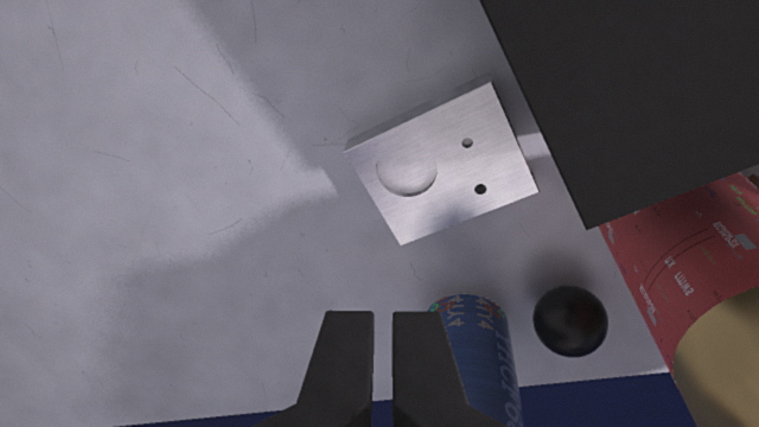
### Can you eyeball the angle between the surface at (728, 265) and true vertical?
About 0°

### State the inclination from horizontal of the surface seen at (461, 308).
About 90°

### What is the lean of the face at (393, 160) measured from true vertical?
About 90°

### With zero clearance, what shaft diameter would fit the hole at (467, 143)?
About 5 millimeters

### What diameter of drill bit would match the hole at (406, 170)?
About 30 millimeters

